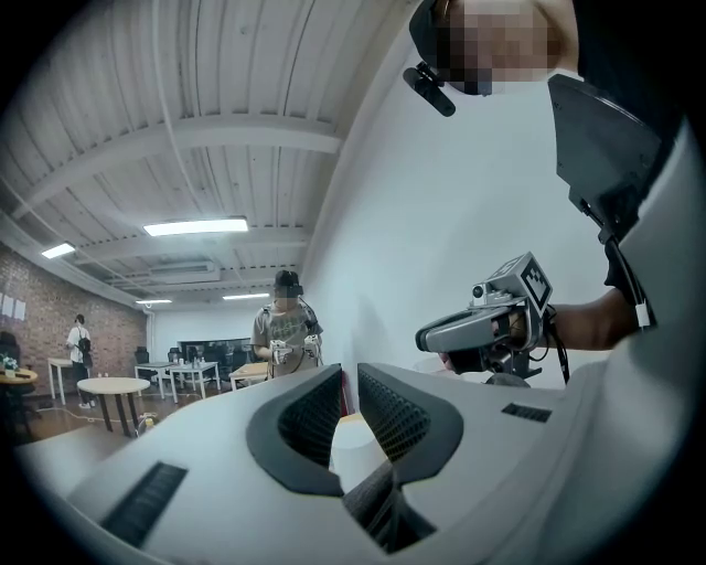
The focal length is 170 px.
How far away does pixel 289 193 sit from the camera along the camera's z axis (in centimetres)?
215.9

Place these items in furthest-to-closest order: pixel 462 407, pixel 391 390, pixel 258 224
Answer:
1. pixel 258 224
2. pixel 391 390
3. pixel 462 407

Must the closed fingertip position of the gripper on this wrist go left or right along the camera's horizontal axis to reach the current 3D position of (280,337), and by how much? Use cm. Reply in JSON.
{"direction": "left", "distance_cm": 52.6}

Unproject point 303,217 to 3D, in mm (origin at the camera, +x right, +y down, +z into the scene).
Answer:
(-802, -1083, 2753)

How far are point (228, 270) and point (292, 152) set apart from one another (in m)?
3.600

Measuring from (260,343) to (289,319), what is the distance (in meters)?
0.293

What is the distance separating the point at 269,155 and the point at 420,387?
7.371 feet

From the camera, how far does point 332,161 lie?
1642 mm

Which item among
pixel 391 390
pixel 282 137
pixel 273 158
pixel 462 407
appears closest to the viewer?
pixel 462 407

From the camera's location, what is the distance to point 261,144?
3.675ft

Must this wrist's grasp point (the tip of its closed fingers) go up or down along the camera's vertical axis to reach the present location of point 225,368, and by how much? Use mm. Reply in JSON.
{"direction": "down", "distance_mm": 2351}

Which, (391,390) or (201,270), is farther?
(201,270)

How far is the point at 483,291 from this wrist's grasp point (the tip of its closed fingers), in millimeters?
181

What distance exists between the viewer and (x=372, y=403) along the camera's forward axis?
89 millimetres

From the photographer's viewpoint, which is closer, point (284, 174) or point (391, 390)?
point (391, 390)

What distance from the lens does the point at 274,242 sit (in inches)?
109.55

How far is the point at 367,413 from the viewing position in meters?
0.094

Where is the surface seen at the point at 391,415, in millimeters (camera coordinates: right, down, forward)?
(21, 70, 70)

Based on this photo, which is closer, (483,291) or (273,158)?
(483,291)

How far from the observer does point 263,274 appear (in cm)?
410.9

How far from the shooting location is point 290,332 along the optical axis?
3.895 feet

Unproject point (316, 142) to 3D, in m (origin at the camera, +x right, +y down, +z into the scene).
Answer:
(-0.309, -1.254, 1.255)

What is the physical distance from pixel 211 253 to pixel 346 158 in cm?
334.1

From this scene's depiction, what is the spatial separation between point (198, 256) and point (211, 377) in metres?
3.302

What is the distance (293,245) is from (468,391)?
3245mm

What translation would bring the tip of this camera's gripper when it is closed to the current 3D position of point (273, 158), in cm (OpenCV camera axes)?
(-88.6, -144.6, 144.7)

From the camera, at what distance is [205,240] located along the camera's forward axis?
1753 millimetres
